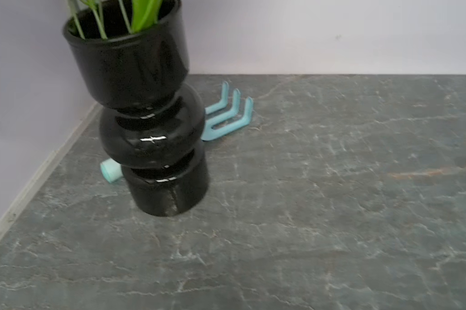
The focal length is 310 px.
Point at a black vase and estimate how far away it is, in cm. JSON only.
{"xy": [133, 69], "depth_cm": 22.8}
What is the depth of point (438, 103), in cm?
38.2
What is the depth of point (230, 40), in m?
0.503
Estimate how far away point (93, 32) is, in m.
0.247
